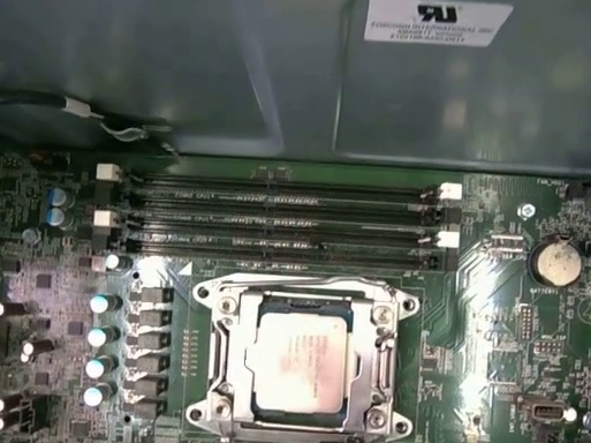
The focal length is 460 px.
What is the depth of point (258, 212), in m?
0.21
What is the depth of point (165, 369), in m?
0.21
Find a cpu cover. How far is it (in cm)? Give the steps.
Pixel: (379, 302)
Opposite edges: (209, 356), (394, 364)
Size in the image = sqrt((394 - 209)**2 + (364 - 356)**2) = 185 px
True size ~ 8.3 cm
Distance from the camera = focal length * true size / size in the image = 460 * 8.3 / 185 = 20.6 cm
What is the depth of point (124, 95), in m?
0.16
